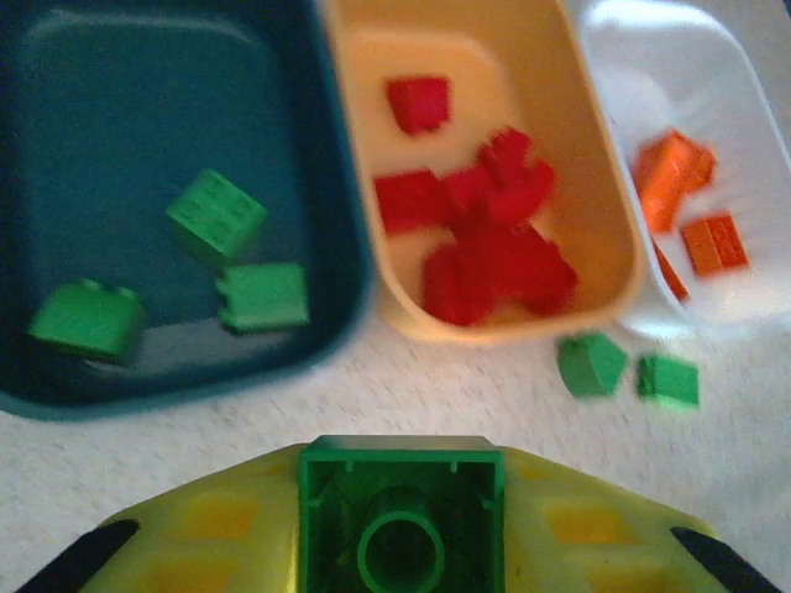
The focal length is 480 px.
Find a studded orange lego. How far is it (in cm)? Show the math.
Pixel: (714, 247)
Opposite edges: (703, 219), (724, 270)
Span in pixels = √((724 − 703)² + (270 − 219)²) = 55 px
Actual span ≈ 4.2 cm
Distance from the camera = focal length × actual span ÷ span in pixels = 480 × 4.2 ÷ 55 = 36.7 cm
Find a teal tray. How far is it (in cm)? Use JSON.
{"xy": [127, 98], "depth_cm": 26.5}
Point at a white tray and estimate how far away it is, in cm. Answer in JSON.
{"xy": [669, 68], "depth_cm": 39.2}
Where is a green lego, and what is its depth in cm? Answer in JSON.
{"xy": [215, 219], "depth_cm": 22.6}
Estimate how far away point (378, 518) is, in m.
0.07
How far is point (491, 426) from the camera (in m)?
0.29
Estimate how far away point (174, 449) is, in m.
0.23
